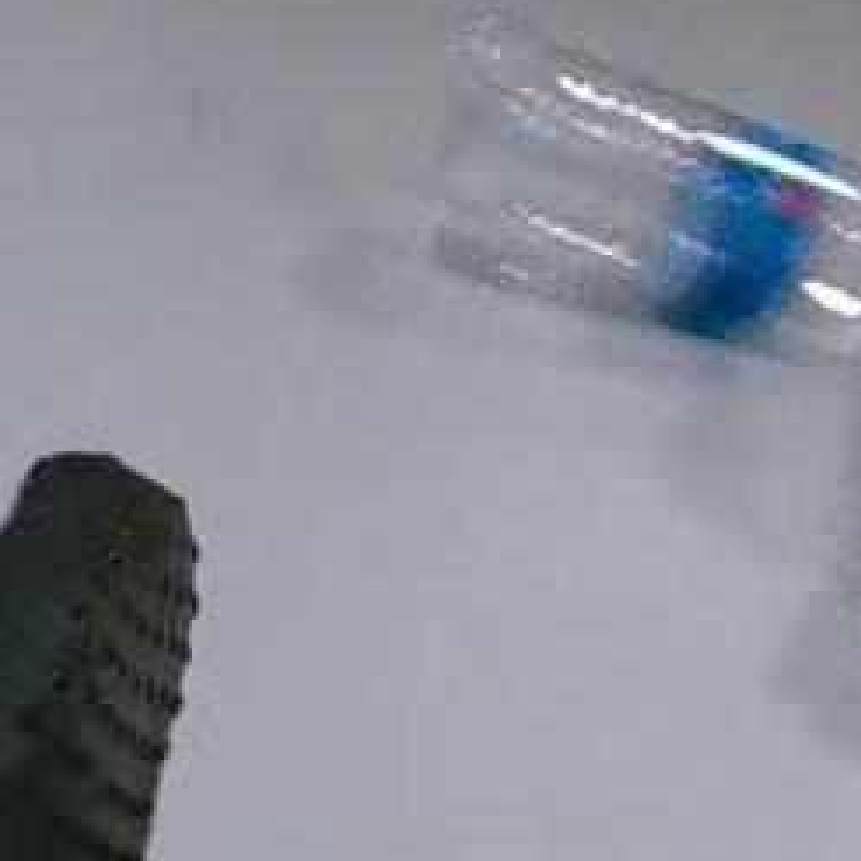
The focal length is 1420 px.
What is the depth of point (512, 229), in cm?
34.4
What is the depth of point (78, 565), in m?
0.08
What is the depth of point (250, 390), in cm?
29.4
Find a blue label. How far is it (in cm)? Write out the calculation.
Location: (743, 215)
Edge pixels: (697, 332), (777, 130)
Span in pixels = √((777 - 697)² + (332 - 130)²) = 217 px
Real span ≈ 5.1 cm
Distance = focal length · real span / span in pixels = 1420 · 5.1 / 217 = 33.4 cm
